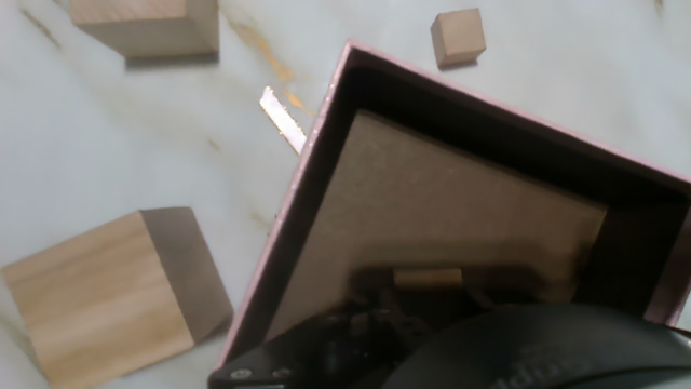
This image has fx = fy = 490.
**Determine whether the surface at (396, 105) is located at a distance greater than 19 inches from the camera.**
No.

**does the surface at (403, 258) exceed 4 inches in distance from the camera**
Yes.

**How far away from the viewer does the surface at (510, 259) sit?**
Approx. 9.5 inches.

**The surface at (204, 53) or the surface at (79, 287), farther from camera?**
The surface at (204, 53).

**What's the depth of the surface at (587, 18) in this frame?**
Approx. 9.6 inches.

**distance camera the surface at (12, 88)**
Approx. 9.7 inches.

